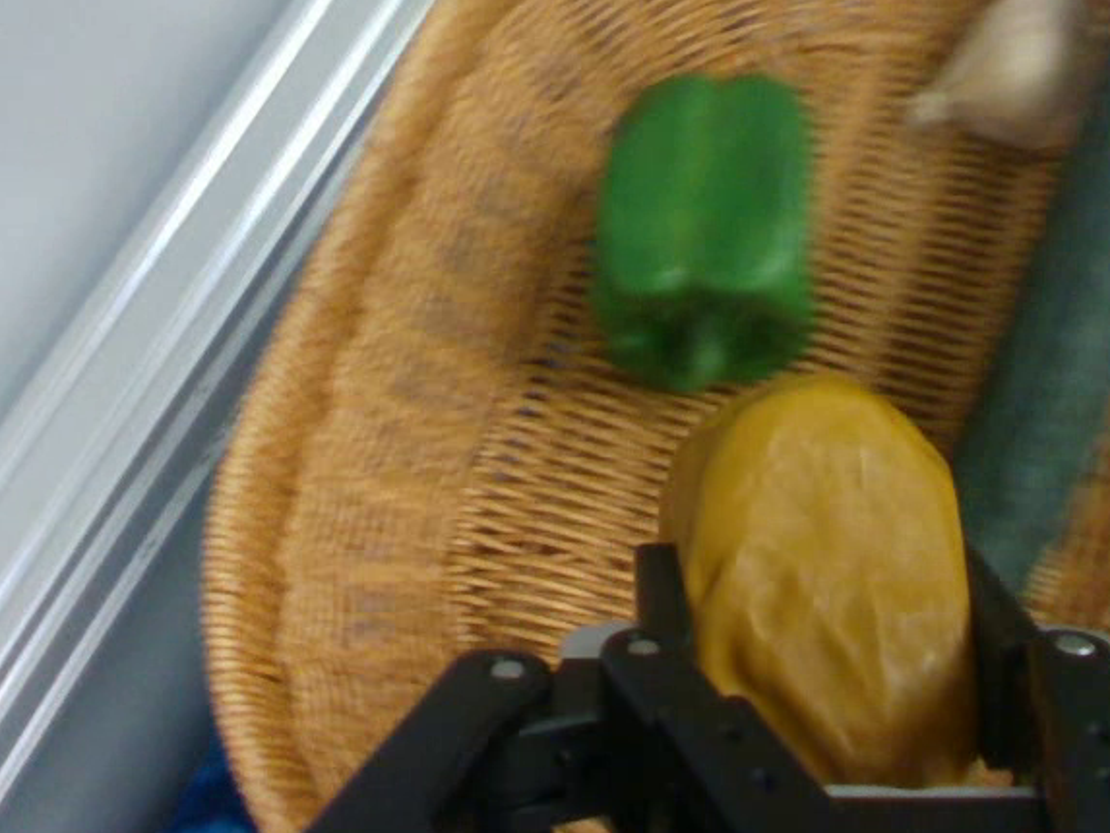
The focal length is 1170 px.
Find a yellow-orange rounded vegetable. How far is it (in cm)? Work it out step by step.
Pixel: (826, 562)
Edge pixels: (689, 600), (965, 572)
Span in pixels = √((965 − 689)² + (600 − 572)²) = 277 px
Actual span ≈ 3.8 cm
Distance from the camera = focal length × actual span ÷ span in pixels = 1170 × 3.8 ÷ 277 = 16.1 cm
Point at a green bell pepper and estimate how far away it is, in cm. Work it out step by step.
Pixel: (706, 227)
Edge pixels: (703, 74), (703, 390)
Span in pixels = 390 − 74 = 316 px
Actual span ≈ 8.9 cm
Distance from the camera = focal length × actual span ÷ span in pixels = 1170 × 8.9 ÷ 316 = 33.0 cm
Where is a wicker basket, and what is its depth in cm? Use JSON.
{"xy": [378, 512], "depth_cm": 34.5}
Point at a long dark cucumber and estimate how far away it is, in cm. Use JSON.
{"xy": [1097, 297], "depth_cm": 28.9}
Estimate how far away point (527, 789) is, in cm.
12.8
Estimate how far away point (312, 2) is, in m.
0.44
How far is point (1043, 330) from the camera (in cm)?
29.2
